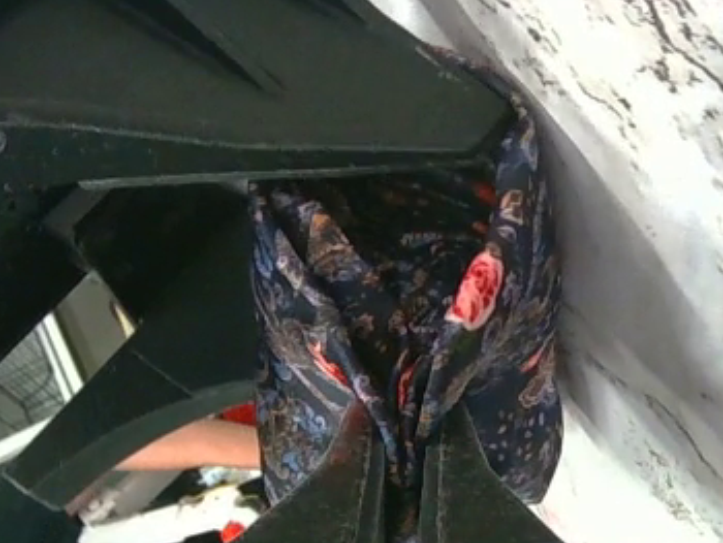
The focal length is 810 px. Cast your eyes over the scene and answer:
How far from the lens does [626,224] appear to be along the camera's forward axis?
0.404 feet

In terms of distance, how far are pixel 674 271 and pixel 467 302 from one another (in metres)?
0.031

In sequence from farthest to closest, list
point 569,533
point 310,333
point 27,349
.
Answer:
point 27,349 → point 569,533 → point 310,333

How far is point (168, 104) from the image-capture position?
0.132m

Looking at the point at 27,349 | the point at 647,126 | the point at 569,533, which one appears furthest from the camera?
the point at 27,349

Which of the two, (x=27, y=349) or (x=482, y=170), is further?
(x=27, y=349)

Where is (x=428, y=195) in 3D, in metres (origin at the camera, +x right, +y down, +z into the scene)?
(0.013, -0.014, 0.149)

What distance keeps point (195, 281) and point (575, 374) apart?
0.110m

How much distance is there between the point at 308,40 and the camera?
0.139 metres

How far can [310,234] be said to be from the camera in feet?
0.439

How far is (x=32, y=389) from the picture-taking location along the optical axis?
7.627ft

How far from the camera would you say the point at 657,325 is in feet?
0.418

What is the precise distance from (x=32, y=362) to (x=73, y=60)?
236.1cm

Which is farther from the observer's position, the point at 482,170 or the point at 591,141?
the point at 482,170

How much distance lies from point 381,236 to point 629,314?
0.045 meters

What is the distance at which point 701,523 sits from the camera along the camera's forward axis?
0.470 feet

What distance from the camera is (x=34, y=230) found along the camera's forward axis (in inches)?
7.87

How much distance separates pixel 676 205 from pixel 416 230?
5.0cm

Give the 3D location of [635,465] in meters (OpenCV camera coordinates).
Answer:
(0.056, 0.040, 0.160)

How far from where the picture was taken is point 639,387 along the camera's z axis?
0.471 ft

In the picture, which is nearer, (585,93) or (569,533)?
(585,93)

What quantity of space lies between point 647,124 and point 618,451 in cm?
8.3

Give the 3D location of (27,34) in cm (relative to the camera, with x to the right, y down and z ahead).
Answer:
(-5.3, -3.8, 13.8)
